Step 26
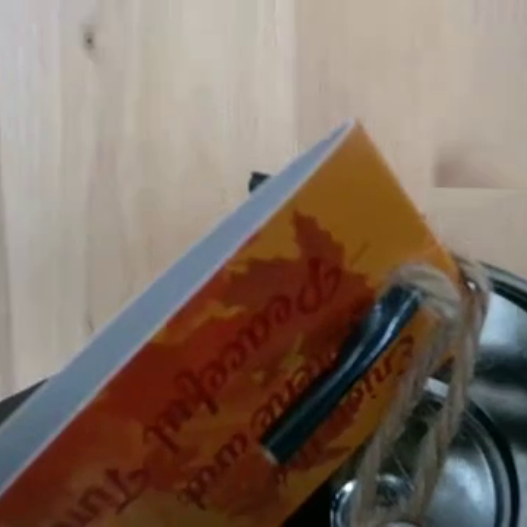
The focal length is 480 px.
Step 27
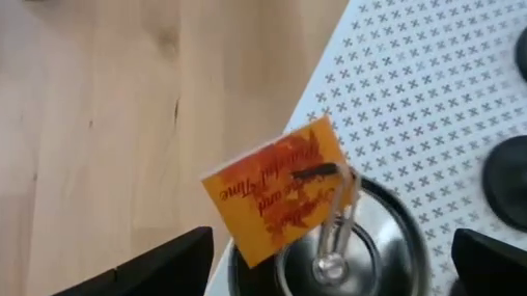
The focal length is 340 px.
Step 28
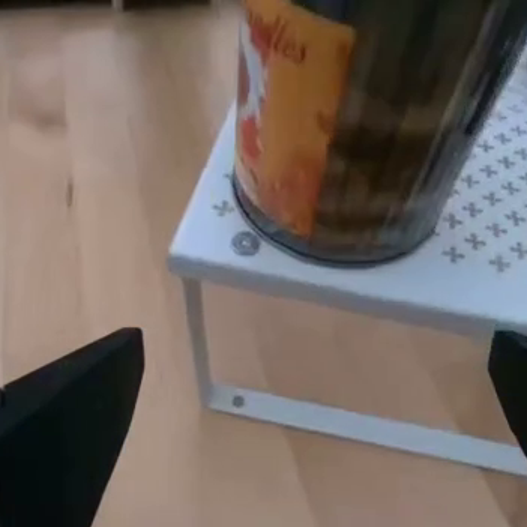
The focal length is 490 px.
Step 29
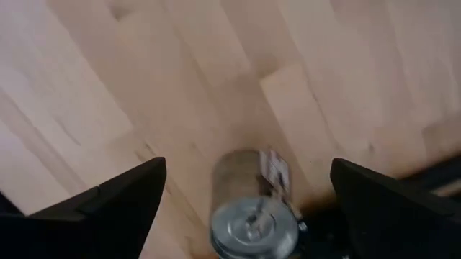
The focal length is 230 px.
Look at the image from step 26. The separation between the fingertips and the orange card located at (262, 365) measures 5 cm.
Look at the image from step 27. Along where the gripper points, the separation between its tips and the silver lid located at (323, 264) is 8 cm.
